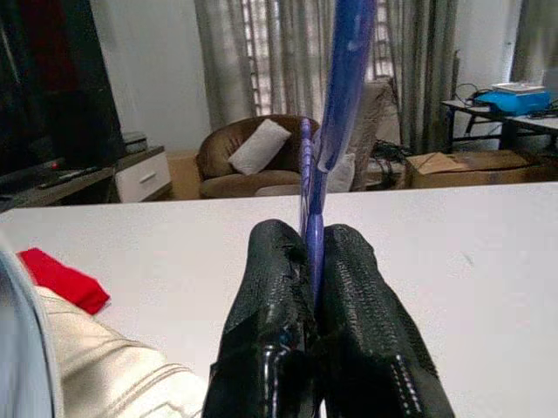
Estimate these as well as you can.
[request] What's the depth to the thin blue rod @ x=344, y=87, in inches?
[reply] 2.5
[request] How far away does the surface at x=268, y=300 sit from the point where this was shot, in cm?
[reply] 6.4
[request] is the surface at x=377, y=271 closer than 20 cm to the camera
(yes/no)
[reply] yes
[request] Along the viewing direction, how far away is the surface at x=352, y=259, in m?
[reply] 0.077
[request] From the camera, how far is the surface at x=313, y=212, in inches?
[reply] 3.5
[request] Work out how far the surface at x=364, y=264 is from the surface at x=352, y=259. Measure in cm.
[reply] 0.3
